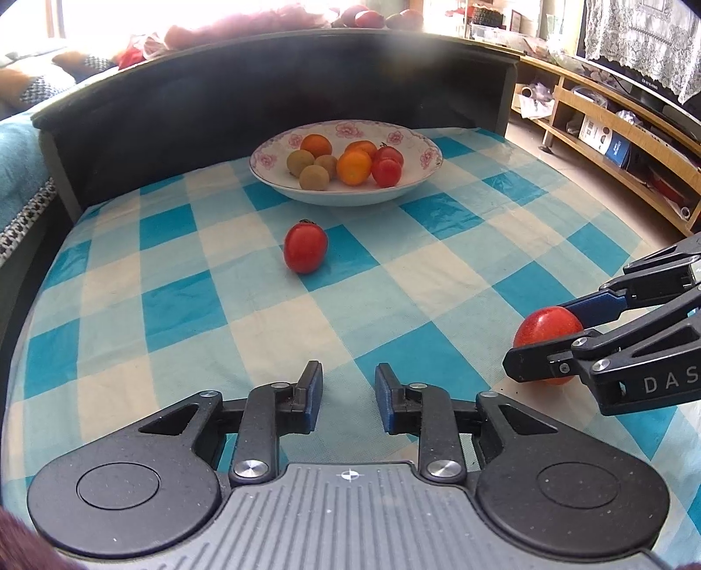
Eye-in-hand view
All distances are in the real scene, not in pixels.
Going straight from point (490, 183) to point (513, 208) covers 0.048 metres.
Going straight from point (476, 429) to point (539, 279) covers 0.175 metres.
Going straight from point (341, 352) to point (349, 213) covers 0.139 metres.
The estimated depth of point (349, 213) from the camera is 0.277 metres.
Comparing point (513, 208) with point (476, 429), the object at greater depth is point (513, 208).
